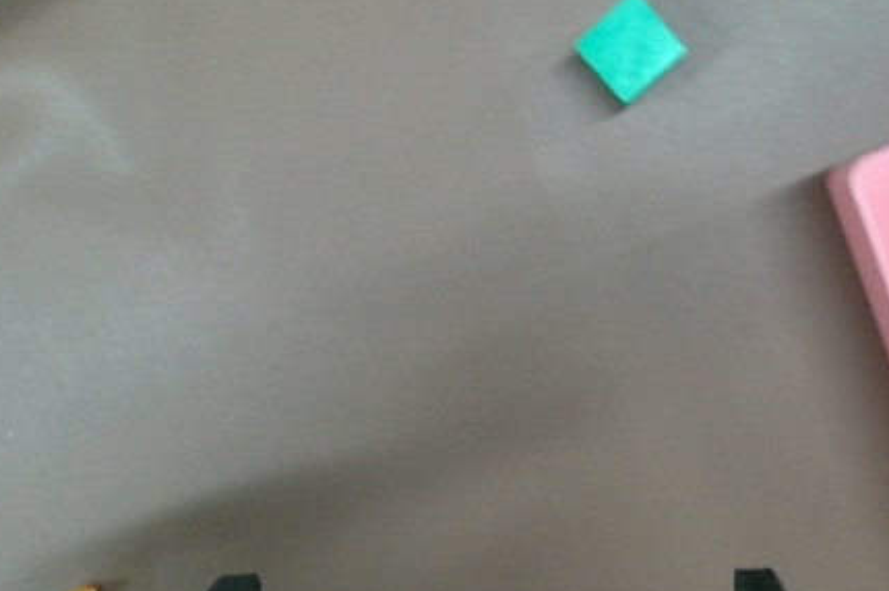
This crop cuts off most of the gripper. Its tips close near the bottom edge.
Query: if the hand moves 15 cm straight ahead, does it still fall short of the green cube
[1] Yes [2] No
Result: [1]
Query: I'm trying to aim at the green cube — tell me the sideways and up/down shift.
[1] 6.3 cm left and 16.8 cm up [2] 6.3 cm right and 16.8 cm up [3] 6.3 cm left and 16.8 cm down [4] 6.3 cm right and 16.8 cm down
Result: [2]
